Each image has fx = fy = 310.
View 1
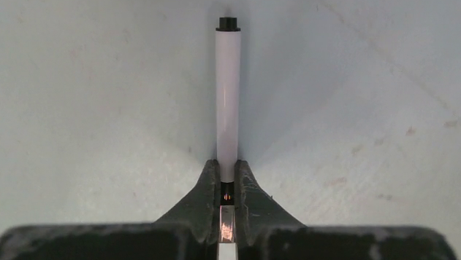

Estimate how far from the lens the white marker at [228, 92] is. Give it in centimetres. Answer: approximately 12.6 cm
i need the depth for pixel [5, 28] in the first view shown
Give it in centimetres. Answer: approximately 12.3 cm
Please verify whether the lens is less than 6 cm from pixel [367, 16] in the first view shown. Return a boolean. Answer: false
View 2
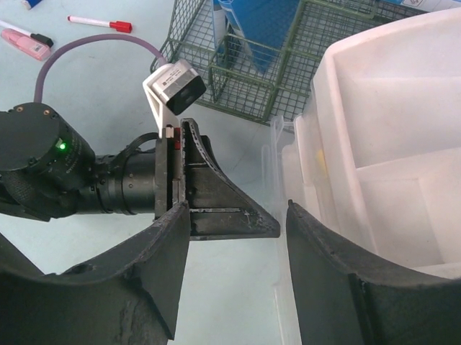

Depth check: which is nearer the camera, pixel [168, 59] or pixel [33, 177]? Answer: pixel [33, 177]
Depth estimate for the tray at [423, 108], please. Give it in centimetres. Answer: approximately 22.9 cm
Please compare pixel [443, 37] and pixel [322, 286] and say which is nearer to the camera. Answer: pixel [322, 286]
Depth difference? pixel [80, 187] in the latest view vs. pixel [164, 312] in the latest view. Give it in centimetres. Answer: approximately 16.4 cm
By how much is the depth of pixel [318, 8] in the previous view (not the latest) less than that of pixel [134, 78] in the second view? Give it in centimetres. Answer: 36.2 cm
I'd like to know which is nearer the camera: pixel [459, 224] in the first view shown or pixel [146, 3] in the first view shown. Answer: pixel [146, 3] in the first view shown
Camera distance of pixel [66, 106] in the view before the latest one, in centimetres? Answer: approximately 13.6 cm
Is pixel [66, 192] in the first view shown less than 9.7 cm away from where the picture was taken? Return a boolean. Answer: false
